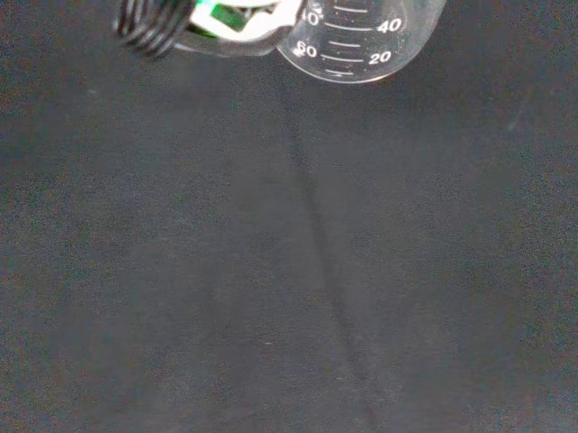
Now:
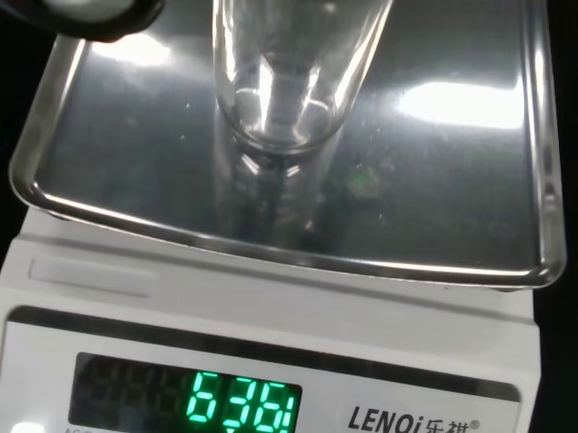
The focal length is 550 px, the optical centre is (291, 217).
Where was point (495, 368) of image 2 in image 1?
out of view
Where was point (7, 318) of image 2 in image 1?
out of view
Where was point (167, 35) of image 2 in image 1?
out of view
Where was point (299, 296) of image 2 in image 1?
out of view
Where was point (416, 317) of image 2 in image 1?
out of view
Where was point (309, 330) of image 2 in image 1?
out of view
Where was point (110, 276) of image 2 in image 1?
out of view
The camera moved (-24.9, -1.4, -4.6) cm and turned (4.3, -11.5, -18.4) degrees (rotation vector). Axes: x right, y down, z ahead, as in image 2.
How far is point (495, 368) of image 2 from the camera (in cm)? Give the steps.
Match in image 1: out of view, so can't triangulate
Estimated depth ≈ 19.3 cm
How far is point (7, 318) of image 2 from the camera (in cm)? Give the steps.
Match in image 1: out of view, so can't triangulate
Estimated depth ≈ 18.3 cm
